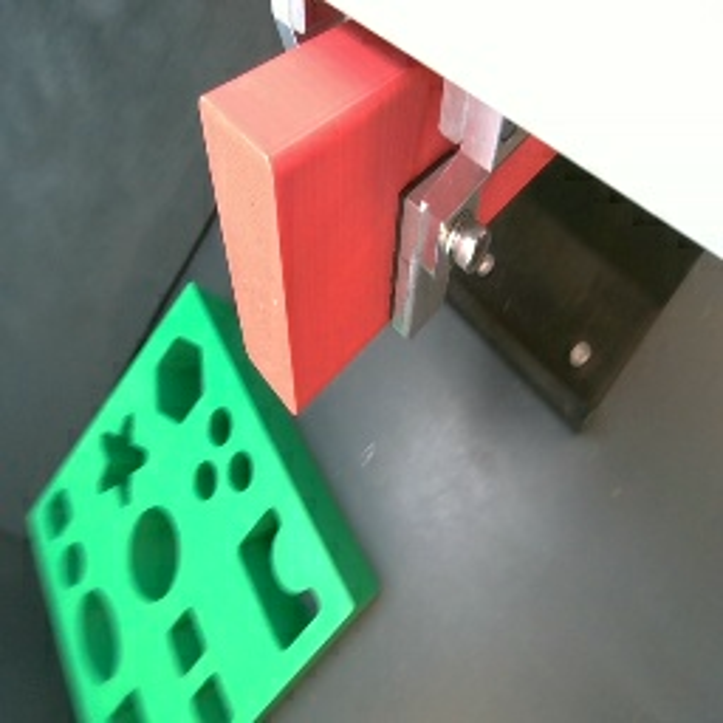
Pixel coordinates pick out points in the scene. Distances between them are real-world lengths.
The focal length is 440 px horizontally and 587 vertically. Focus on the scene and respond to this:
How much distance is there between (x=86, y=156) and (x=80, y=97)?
1.39 inches

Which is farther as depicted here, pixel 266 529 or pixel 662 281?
pixel 266 529

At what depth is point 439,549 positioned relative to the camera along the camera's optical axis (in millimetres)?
304

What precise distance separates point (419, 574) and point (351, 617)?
0.052 m

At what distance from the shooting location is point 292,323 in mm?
108

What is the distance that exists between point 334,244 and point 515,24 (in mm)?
51

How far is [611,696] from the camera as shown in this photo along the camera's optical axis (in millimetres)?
255

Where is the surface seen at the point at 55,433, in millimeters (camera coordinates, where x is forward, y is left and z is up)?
(439, 298, -52)

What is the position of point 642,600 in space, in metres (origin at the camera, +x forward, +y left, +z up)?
(0.255, -0.169, -0.103)

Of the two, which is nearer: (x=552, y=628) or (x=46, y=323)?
(x=552, y=628)

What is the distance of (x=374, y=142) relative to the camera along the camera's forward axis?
0.334 feet

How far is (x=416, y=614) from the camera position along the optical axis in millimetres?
304

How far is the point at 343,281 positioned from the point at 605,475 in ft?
0.761

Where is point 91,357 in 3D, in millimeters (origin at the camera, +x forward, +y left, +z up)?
(427, 254, 5)

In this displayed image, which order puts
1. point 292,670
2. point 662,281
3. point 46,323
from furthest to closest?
1. point 46,323
2. point 292,670
3. point 662,281

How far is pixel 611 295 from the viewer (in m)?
0.276

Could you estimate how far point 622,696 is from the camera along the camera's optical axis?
0.253 meters

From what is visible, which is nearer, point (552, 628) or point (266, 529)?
point (552, 628)

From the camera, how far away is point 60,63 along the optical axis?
14.03 inches

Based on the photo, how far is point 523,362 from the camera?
280 millimetres

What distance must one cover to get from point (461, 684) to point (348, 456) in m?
0.139

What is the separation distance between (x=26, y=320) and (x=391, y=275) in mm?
413

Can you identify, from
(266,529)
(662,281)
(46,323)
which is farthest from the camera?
(46,323)
